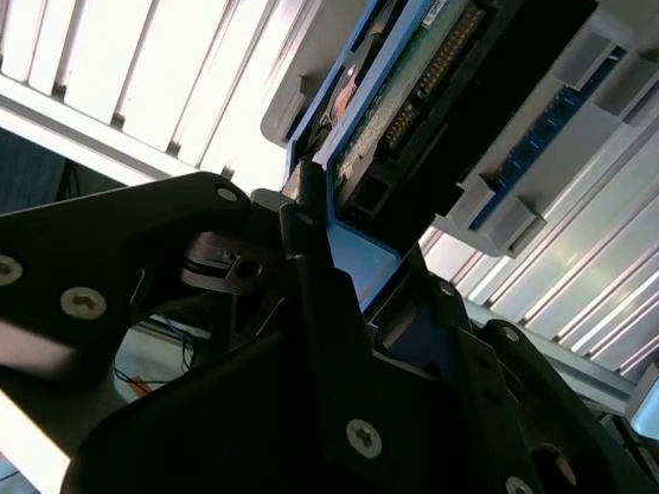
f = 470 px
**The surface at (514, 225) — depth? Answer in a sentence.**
The surface at (514, 225) is at a depth of 328 millimeters.

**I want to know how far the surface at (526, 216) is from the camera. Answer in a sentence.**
The surface at (526, 216) is at a depth of 322 millimeters.

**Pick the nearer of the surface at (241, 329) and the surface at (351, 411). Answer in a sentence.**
In this photo, of the surface at (241, 329) and the surface at (351, 411), the one closer to the camera is the surface at (351, 411).

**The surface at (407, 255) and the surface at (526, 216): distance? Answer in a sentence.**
The surface at (526, 216) lies at a distance from the surface at (407, 255) of about 217 millimeters.

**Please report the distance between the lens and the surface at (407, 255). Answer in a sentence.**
From where the picture was taken, the surface at (407, 255) is about 137 millimeters away.

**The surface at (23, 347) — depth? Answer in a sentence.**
Seen from the camera, the surface at (23, 347) lies at a depth of 62 millimeters.

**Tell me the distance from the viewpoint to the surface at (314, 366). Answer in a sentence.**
Looking through the camera, the surface at (314, 366) is about 73 millimeters away.

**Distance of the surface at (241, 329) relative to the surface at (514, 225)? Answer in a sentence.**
The actual distance between the surface at (514, 225) and the surface at (241, 329) is close to 271 millimeters.

